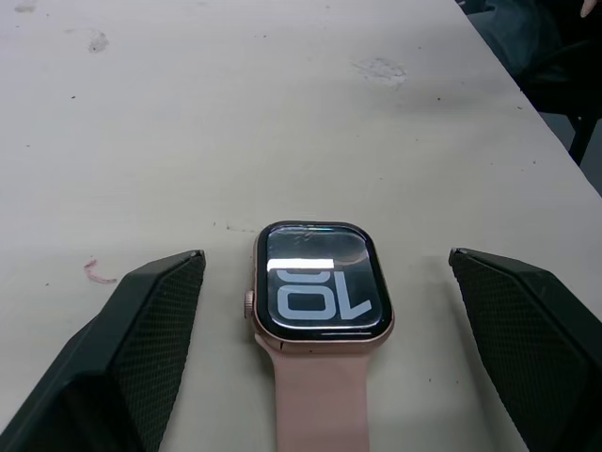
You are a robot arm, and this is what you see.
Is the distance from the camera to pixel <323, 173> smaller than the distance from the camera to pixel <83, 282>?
Nope.
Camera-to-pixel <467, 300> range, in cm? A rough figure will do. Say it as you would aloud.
Nine centimetres.
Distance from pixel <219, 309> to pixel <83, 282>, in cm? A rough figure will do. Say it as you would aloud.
Four centimetres.
